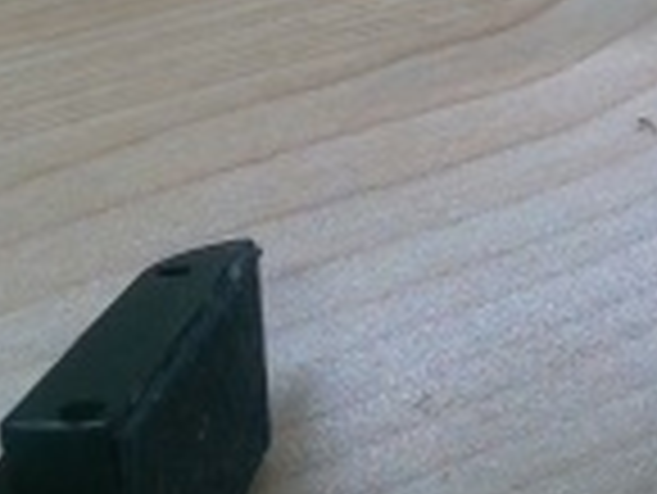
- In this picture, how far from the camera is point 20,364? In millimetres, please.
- About 148 millimetres from the camera.
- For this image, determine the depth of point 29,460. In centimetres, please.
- Close to 7.4 centimetres.
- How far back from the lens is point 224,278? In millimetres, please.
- 96 millimetres.
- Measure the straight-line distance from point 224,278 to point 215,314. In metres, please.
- 0.007 metres
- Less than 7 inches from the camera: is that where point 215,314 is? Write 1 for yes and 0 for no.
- 1
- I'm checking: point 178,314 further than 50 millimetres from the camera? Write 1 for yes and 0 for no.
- 1
